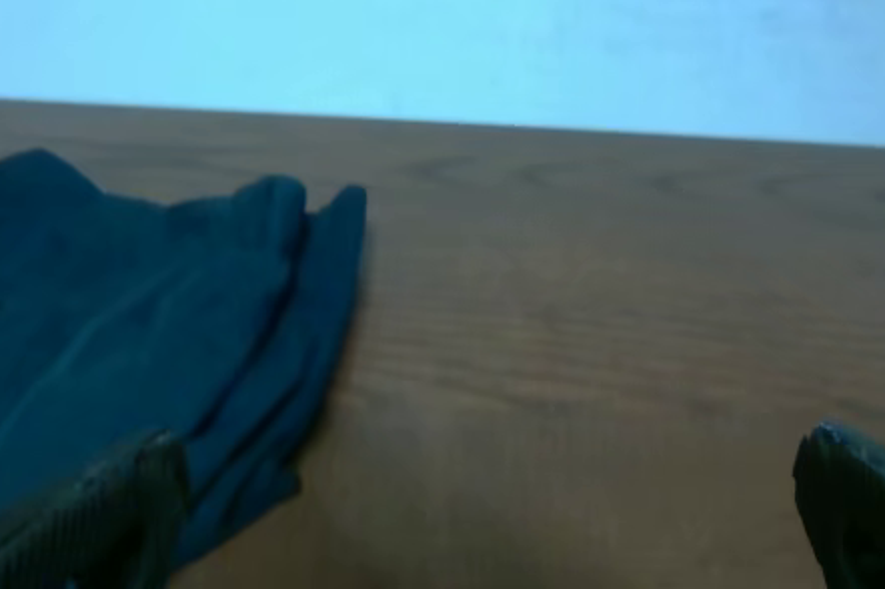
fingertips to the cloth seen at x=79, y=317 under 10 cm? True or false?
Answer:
false
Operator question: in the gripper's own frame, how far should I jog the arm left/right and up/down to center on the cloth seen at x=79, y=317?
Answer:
19.9 cm to the left, 10.2 cm down
